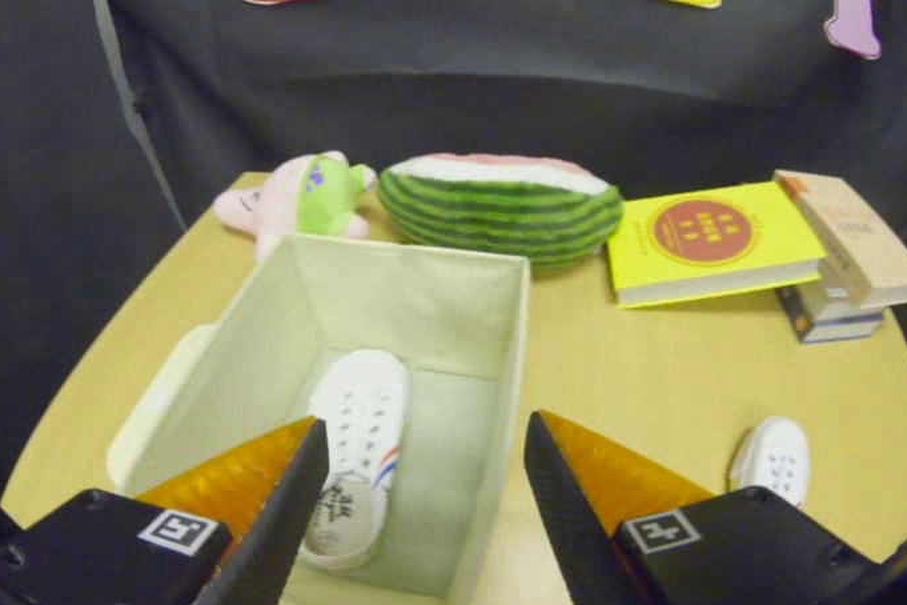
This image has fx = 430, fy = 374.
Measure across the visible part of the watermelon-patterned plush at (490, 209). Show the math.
Actual size: about 28.9 cm
Edges: (381, 202), (621, 218)
Size in pixels = sqrt((621 - 381)^2 + (218 - 202)^2) = 241 px
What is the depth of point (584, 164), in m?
0.695
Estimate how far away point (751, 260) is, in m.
0.382
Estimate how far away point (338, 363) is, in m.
0.344
